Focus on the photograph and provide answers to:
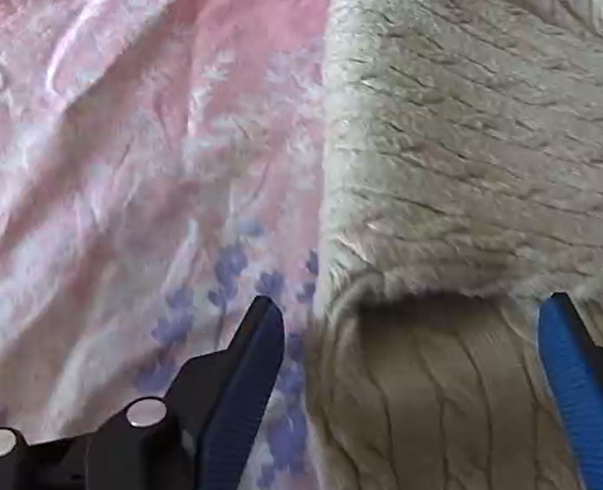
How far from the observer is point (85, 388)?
0.400 ft

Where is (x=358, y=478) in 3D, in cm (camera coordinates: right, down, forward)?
(1.1, 5.3, 11.4)

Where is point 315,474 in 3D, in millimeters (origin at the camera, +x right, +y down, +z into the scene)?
(1, 56, 123)

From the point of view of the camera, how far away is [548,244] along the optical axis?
139 mm

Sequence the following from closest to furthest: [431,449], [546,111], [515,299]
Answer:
[431,449], [515,299], [546,111]

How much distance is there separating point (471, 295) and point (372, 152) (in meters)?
0.047

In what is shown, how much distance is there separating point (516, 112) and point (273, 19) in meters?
0.100

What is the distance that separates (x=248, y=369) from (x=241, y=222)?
0.063 m

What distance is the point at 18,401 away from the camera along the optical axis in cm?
11.5

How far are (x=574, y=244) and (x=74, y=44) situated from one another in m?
0.179

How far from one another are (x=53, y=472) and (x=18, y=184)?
9.5 cm

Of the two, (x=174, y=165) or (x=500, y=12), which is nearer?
(x=174, y=165)

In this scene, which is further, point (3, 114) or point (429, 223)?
point (3, 114)

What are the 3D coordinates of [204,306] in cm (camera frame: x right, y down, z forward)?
(-2.6, 1.6, 13.9)

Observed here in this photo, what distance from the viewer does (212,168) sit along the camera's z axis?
6.26 inches

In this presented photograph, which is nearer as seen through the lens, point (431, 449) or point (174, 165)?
point (431, 449)

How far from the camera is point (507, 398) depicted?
0.124m

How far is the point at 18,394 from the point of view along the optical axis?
0.116m

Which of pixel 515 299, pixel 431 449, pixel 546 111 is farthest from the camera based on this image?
pixel 546 111

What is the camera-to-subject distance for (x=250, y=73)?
182mm

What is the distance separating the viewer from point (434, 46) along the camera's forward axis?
168 mm

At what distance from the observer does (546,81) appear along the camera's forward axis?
174 mm

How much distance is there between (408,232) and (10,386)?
10.8 centimetres
